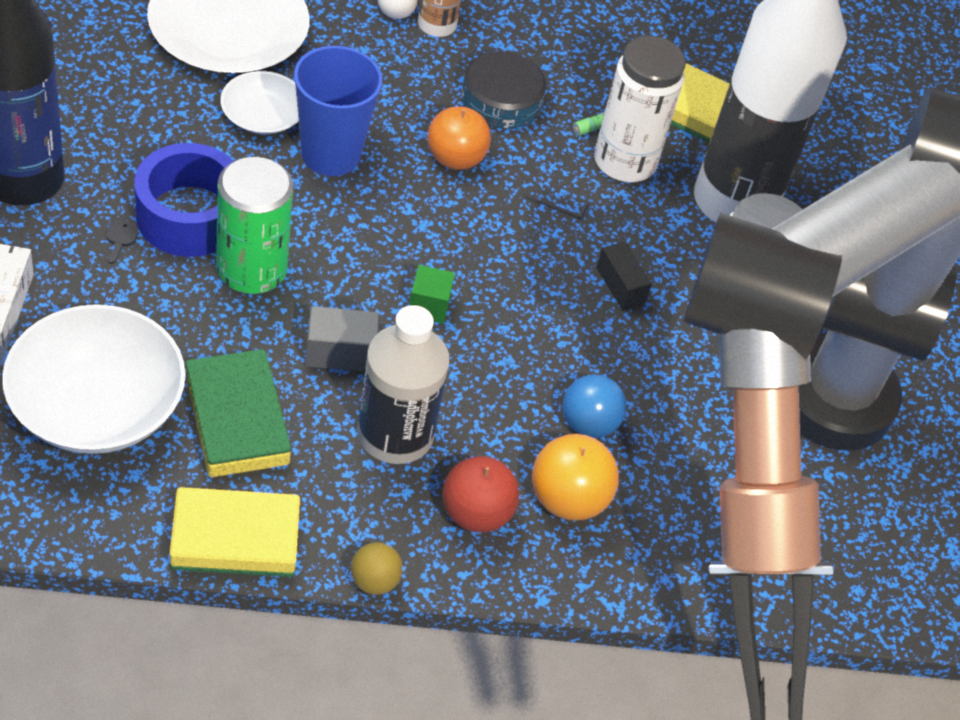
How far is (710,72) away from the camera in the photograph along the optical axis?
188.7cm

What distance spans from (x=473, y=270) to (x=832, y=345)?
0.350m

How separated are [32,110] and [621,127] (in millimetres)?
560

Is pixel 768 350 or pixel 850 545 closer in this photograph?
pixel 768 350

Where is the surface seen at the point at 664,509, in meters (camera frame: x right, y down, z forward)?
(0.163, 0.132, 1.538)

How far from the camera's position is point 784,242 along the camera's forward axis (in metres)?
1.249

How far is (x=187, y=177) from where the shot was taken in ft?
5.504

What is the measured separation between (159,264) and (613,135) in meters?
0.462

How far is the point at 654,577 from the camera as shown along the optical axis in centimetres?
149.5

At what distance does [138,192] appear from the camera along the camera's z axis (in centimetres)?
161.3

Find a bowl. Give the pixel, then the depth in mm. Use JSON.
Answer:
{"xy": [93, 378], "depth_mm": 1535}

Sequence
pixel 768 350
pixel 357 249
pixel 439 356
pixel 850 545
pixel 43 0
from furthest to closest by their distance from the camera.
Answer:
pixel 43 0, pixel 357 249, pixel 850 545, pixel 439 356, pixel 768 350

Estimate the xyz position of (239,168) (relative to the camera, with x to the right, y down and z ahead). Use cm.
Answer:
(-21.4, -17.0, 154.8)

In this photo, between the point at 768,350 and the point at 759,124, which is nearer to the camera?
the point at 768,350

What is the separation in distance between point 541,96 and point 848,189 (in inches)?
22.20

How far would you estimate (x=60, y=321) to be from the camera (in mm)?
1522

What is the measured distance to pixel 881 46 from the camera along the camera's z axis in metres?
1.950

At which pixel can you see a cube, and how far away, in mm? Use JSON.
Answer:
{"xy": [432, 291], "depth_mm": 1606}

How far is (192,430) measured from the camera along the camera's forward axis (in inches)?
59.89
